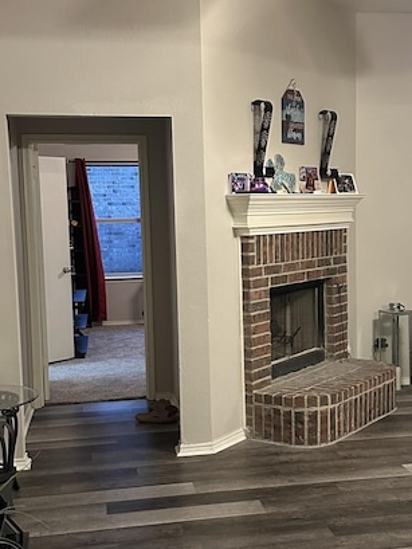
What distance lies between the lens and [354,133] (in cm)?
543

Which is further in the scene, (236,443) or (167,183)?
(167,183)

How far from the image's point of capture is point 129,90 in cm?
410

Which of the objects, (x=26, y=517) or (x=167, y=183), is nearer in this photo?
(x=26, y=517)

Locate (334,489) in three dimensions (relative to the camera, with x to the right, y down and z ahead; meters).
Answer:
(0.64, 1.06, 3.68)

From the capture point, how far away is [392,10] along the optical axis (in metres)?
5.29

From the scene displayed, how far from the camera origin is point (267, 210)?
4.48 meters

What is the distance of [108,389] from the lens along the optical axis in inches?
233

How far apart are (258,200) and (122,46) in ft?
3.69

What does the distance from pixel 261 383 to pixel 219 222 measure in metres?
1.02

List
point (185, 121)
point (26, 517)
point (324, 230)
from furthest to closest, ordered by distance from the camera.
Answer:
point (324, 230) → point (185, 121) → point (26, 517)

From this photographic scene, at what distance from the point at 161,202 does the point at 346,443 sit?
212 cm

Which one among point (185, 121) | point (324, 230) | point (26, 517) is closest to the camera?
point (26, 517)

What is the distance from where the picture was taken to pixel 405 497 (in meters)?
3.54

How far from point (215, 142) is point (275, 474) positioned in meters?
1.84

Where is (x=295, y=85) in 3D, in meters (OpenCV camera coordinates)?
(0.58, -1.21, 4.81)

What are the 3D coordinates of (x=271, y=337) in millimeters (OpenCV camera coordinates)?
(430, 409, 4865)

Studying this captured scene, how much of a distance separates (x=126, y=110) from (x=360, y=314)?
2465mm

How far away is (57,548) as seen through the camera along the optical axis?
318 centimetres

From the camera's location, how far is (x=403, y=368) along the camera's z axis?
222 inches

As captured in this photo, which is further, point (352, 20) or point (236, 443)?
point (352, 20)

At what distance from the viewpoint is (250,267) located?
14.7 ft

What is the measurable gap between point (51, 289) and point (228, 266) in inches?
119
